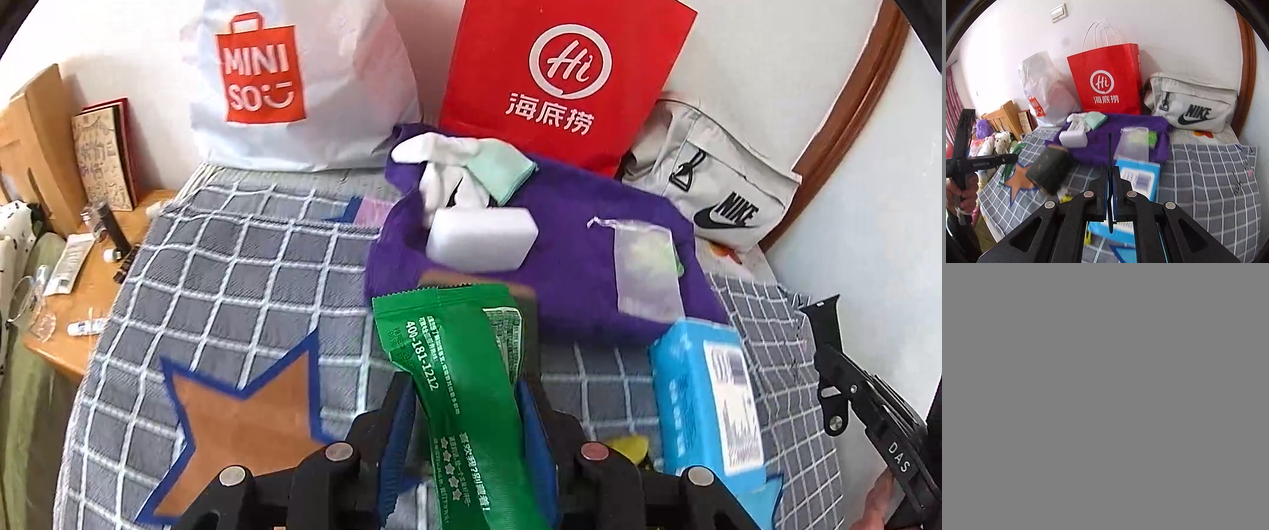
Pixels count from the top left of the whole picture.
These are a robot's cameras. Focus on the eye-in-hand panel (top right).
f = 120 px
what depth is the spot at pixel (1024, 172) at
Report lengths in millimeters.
341 mm
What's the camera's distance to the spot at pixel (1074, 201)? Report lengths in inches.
2.5 in
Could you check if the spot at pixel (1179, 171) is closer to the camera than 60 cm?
yep
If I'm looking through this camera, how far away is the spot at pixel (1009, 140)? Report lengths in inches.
37.5 in
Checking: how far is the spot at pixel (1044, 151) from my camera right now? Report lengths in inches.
12.3 in
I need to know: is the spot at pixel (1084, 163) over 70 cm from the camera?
nope
